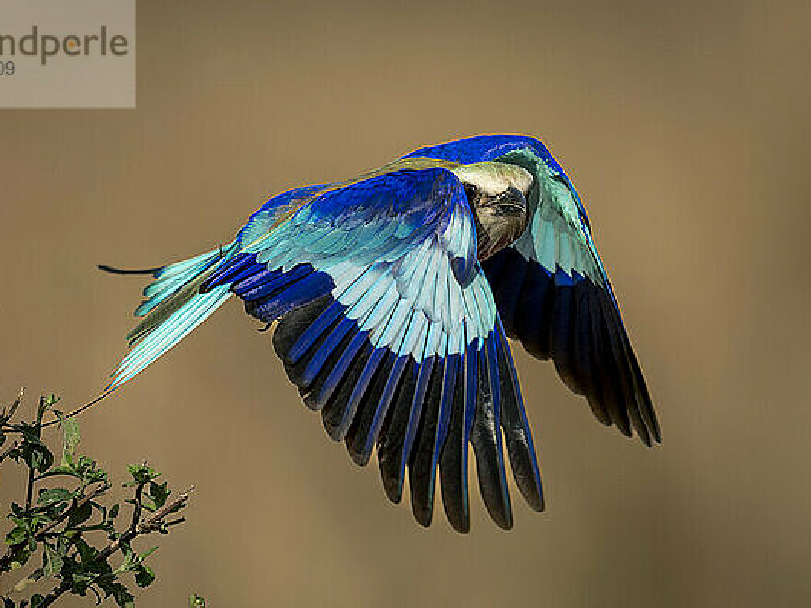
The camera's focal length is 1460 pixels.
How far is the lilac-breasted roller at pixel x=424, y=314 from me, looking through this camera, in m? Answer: 0.864m
